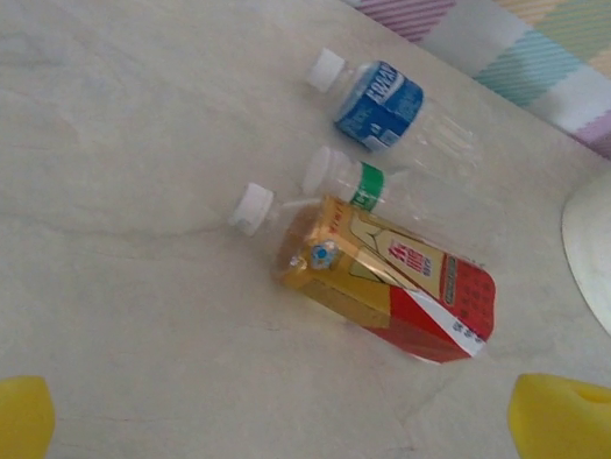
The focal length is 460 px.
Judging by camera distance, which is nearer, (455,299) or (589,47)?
(455,299)

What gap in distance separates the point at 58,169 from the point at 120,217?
46mm

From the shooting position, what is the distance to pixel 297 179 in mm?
356

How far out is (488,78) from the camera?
1.863 feet

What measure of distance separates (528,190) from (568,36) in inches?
6.81

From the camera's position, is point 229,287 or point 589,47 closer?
point 229,287

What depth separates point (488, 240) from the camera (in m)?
0.361

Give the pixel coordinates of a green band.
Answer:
[370,185]

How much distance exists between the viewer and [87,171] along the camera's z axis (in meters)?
0.274

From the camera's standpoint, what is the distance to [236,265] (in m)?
0.300

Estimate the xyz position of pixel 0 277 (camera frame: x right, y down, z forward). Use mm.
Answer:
(-159, 25, 227)

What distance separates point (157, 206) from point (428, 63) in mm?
374

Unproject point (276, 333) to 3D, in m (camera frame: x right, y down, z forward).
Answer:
(-0.019, 0.067, 0.295)

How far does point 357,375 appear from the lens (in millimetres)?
313

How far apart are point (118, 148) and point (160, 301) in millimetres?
105

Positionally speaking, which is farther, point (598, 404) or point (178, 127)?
point (178, 127)

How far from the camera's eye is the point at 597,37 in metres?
0.511

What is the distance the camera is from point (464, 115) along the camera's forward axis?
515mm
